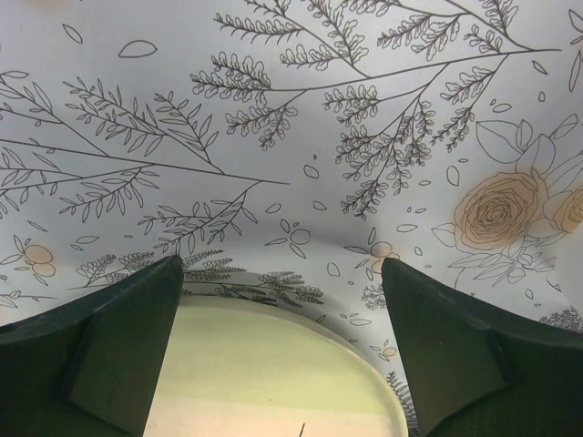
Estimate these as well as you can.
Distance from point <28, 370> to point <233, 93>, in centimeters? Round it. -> roughly 9 centimeters
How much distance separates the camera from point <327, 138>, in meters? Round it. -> roughly 0.13 meters
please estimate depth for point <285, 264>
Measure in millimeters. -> roughly 156 millimeters
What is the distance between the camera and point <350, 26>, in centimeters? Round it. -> roughly 11 centimeters
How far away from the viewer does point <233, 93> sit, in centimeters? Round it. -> roughly 12 centimeters
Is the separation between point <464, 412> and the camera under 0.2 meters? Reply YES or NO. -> YES
